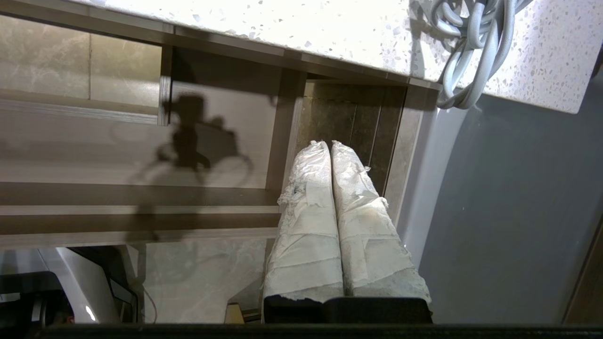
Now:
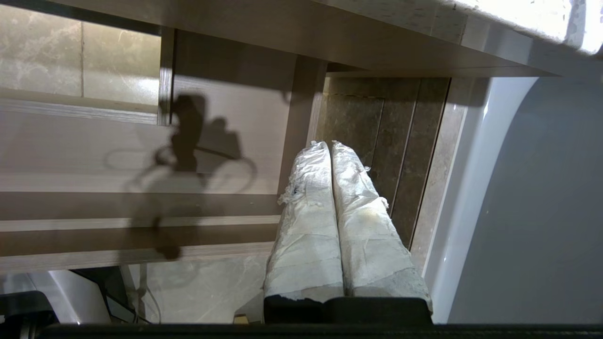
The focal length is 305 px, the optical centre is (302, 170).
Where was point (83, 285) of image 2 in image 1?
[89, 268]
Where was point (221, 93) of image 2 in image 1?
[215, 97]
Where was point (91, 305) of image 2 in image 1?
[96, 286]
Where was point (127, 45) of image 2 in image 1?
[130, 53]
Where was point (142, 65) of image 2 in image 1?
[143, 71]
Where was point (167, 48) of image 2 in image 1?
[166, 57]
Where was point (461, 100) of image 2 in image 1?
[417, 105]
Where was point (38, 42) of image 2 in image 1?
[51, 50]
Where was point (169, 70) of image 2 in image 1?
[168, 78]
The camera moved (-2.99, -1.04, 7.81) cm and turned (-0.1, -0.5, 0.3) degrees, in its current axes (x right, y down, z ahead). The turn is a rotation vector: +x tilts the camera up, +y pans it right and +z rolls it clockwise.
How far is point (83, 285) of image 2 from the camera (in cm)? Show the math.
In image 1: (89, 268)
Lens distortion: small
Without the rotation = (89, 268) rotated by (0.1, 0.5, -0.3) degrees = (94, 268)
Shift in y = 268 − 285 = -17 px
Pixels from centre = 268 − 170 = 98 px
Depth = (focal length × move down − pixels from centre × move ahead) / shift = (305 × (-1.04) − 98 × 7.81) / (-17) = (-317.2 − 765.38) / (-17) = -1082.58 / (-17) = 63.7 cm
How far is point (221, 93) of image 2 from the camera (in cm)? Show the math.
In image 1: (215, 97)
Lens distortion: small
Without the rotation = (215, 97) rotated by (0.1, 0.5, -0.3) degrees = (217, 97)
Shift in x = 217 − 221 = -4 px, too small to triangulate
Estimated depth ≈ 59.3 cm
